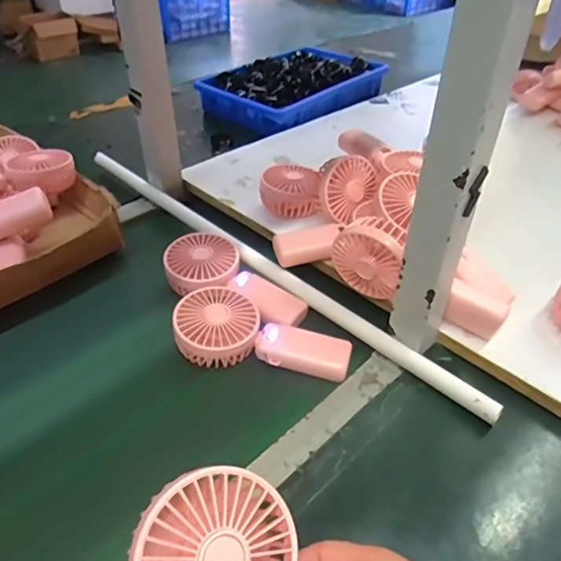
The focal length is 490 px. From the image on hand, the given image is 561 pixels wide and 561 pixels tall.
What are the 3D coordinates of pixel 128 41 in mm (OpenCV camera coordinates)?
(-186, -292, 603)

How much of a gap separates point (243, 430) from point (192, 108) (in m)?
0.707

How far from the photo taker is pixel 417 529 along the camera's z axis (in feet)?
1.234

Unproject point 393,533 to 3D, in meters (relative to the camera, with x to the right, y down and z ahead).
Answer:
(0.085, 0.191, 0.373)

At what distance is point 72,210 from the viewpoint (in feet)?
2.331

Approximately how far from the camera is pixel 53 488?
458 millimetres

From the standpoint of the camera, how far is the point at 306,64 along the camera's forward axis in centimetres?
105.6

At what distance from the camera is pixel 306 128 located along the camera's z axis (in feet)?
2.838

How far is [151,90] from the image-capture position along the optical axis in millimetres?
639

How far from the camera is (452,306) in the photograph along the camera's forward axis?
495mm

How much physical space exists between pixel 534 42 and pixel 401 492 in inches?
41.55

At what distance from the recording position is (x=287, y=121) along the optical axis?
882mm

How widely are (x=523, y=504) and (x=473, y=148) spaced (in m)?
0.281

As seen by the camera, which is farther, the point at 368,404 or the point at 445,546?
the point at 368,404

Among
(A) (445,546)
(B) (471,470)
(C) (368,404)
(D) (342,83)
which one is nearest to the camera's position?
(A) (445,546)

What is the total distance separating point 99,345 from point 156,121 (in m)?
0.312

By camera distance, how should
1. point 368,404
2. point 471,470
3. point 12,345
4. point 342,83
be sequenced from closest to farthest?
point 471,470, point 368,404, point 12,345, point 342,83

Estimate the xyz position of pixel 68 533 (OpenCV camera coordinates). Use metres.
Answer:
(-0.193, 0.230, 0.449)

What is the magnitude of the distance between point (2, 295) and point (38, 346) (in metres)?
0.071

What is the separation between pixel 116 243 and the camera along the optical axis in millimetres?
628

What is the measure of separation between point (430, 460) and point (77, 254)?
1.458 feet

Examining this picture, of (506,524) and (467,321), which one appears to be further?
(467,321)

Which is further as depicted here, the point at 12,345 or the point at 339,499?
the point at 12,345
